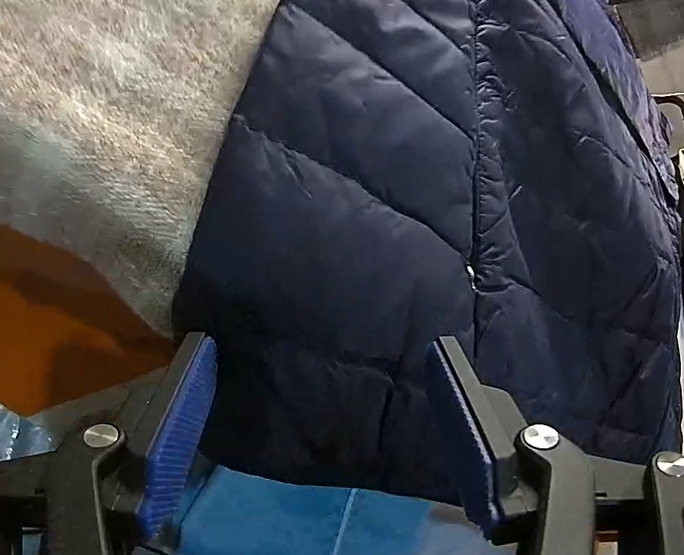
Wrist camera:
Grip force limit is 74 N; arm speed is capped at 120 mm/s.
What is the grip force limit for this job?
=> 74 N
Next, the distance between pixel x=568, y=192 and the long navy quilted puffer jacket at x=432, y=140.
=> Roughly 4 in
what's the real distance pixel x=219, y=480 to pixel x=634, y=1
=> Roughly 52 in
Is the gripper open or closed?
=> The gripper is open, with a wide gap between its jaws.
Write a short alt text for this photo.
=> Open gripper over a dark puffer jacket
Work out how far pixel x=238, y=94 is from pixel x=478, y=262.
=> Roughly 5 in
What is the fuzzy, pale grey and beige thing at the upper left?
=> A soft, fuzzy fabric, perhaps a blanket
